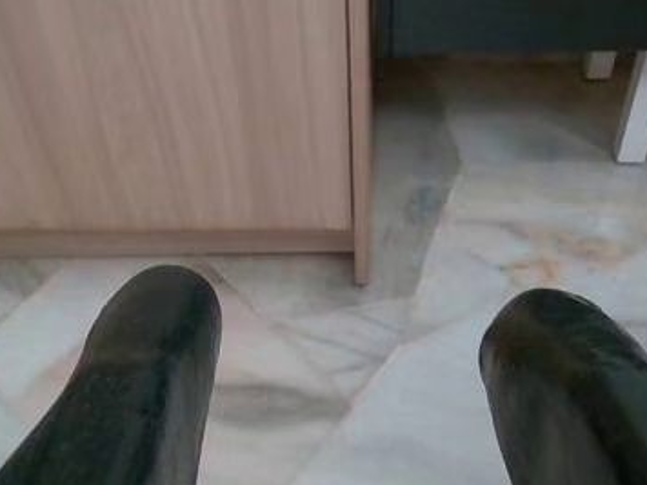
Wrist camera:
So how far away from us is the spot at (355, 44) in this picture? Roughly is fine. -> 72 cm
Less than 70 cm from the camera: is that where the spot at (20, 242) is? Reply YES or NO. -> NO
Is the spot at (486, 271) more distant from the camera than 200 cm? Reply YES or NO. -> NO
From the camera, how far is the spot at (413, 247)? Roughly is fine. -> 97 cm
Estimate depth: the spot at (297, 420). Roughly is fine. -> 77 cm
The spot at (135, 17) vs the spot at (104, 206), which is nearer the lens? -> The spot at (135, 17)
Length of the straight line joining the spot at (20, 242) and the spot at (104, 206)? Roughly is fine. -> 17 cm
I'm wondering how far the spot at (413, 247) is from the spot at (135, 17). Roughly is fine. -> 45 cm
